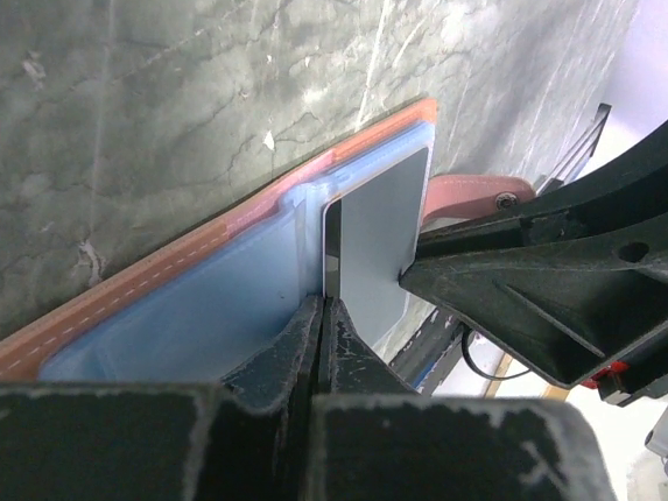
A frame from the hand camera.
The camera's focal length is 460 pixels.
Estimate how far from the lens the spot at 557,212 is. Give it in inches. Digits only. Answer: 6.7
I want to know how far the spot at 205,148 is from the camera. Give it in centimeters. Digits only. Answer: 9.6
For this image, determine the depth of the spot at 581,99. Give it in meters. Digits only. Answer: 0.410
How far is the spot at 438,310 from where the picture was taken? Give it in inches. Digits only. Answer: 11.9
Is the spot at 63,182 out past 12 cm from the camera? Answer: no
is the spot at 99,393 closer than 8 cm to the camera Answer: yes
